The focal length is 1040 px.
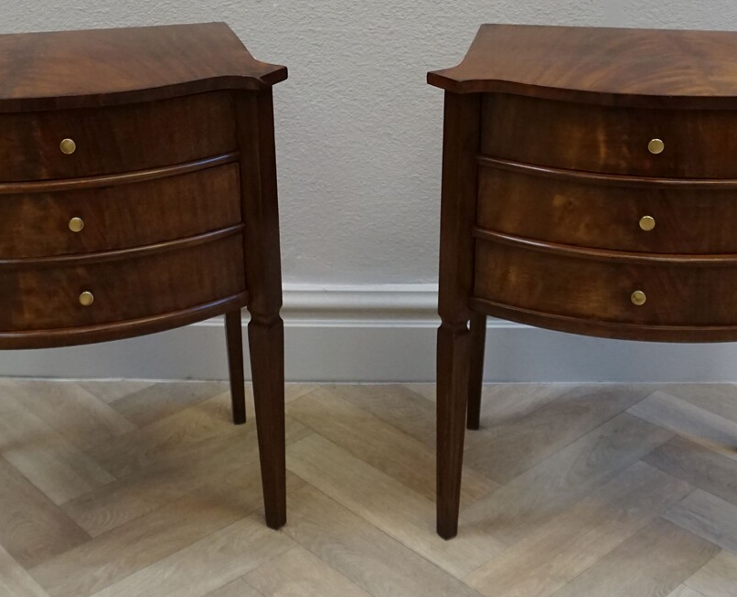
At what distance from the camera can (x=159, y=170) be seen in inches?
50.5

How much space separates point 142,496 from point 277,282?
48cm

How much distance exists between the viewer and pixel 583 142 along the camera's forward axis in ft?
4.09

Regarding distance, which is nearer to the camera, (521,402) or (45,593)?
(45,593)

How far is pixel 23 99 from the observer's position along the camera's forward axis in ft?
3.90

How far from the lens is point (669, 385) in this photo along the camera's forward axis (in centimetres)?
199

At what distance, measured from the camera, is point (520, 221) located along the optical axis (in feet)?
4.33

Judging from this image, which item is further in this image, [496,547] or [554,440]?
[554,440]

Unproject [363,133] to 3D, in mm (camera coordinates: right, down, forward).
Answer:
(-9, -293, 1846)

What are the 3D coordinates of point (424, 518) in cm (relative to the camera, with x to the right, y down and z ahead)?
(9, 34, 161)

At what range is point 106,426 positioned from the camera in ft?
6.15

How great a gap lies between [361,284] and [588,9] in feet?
2.08

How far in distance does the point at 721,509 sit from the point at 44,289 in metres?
1.07

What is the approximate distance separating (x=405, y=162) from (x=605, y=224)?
25.4 inches

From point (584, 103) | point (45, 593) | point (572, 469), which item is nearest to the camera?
point (584, 103)

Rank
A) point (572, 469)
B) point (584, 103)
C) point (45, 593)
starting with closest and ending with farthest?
point (584, 103), point (45, 593), point (572, 469)

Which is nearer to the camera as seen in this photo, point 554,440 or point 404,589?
point 404,589

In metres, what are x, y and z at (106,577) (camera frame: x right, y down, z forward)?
(-0.37, 0.40, 1.48)

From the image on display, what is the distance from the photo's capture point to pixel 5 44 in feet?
4.68

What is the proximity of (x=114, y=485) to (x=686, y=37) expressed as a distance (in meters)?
1.12

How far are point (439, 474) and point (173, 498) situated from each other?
44 centimetres

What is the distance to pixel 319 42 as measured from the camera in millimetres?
1783

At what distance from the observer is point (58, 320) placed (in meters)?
1.31
